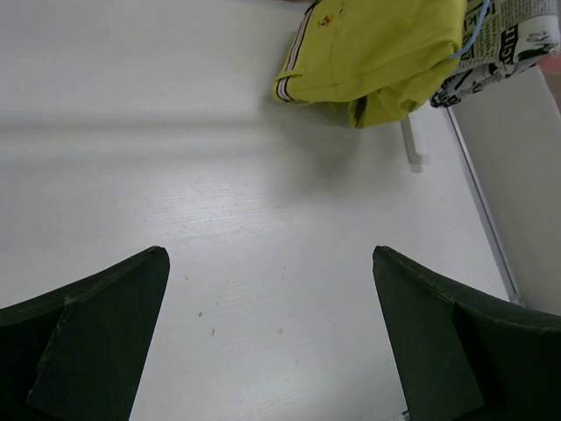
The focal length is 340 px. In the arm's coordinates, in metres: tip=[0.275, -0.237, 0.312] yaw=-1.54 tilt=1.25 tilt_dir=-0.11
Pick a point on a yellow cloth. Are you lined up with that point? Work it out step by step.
Yellow cloth: pixel (379, 52)
Where the gripper would land if lowered vertically: (179, 305)
Offset right in the image ≈ 0.179 m
Offset up in the image ≈ 0.283 m
Image right, in the arm's axes = (cos(yaw), sin(yaw)) = (cos(-1.54), sin(-1.54)) = (0.031, -1.000)
Image up, in the arm's axes = (-sin(yaw), cos(yaw)) = (1.000, 0.031)
Move = offset right × image right + offset up × image up = 0.179 × (0.031, -1.000) + 0.283 × (1.000, 0.031) = (0.289, -0.170) m
New position = tip + move = (0.275, -0.237) + (0.289, -0.170) = (0.564, -0.407) m
Distance to move = √(0.289² + (-0.170)²) = 0.335 m
Lined up (within 0.02 m)? 0.335 ≥ 0.02, so no
